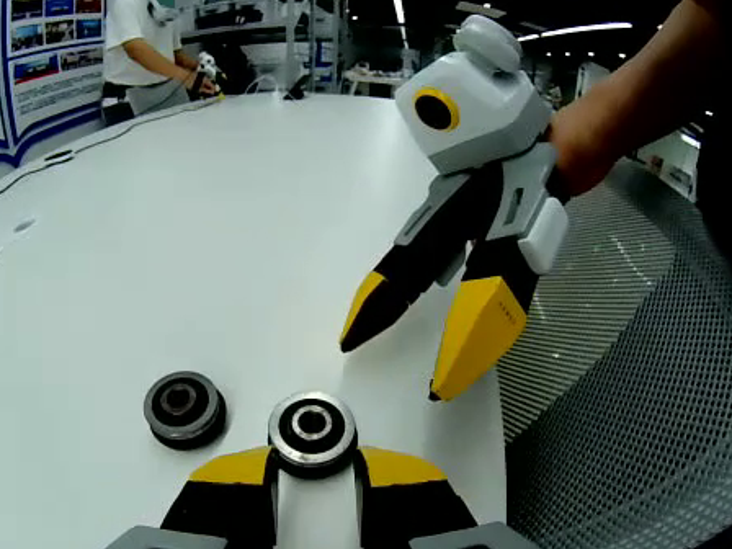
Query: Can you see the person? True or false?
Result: True
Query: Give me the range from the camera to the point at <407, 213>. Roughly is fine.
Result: About 41 cm.
